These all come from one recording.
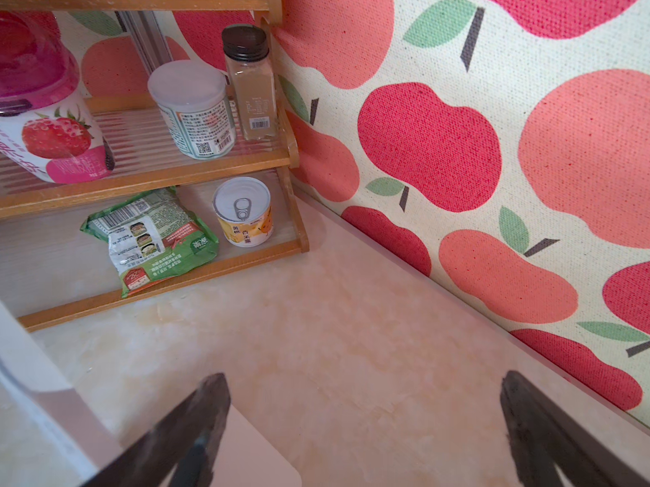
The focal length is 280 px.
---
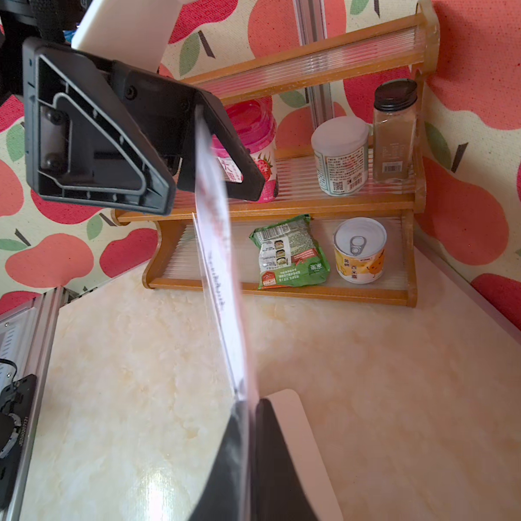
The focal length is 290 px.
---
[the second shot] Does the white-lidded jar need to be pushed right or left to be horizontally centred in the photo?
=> Left
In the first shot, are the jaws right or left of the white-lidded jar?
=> Right
